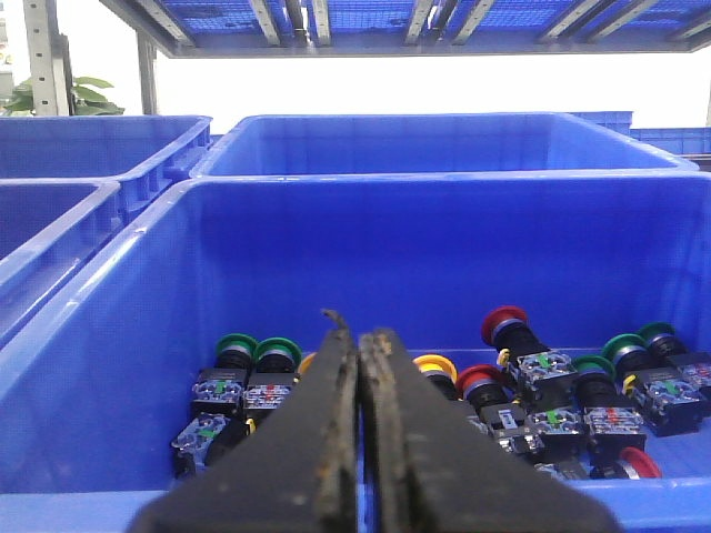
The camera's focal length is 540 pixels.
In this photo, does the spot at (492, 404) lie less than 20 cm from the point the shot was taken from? no
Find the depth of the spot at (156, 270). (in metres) approximately 0.335 m
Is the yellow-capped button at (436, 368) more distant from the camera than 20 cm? yes
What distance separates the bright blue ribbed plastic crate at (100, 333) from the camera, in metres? approximately 0.261 m
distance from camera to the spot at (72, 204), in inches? approximately 16.7 in
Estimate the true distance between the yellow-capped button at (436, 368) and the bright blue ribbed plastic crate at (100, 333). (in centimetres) approximately 21.0 cm
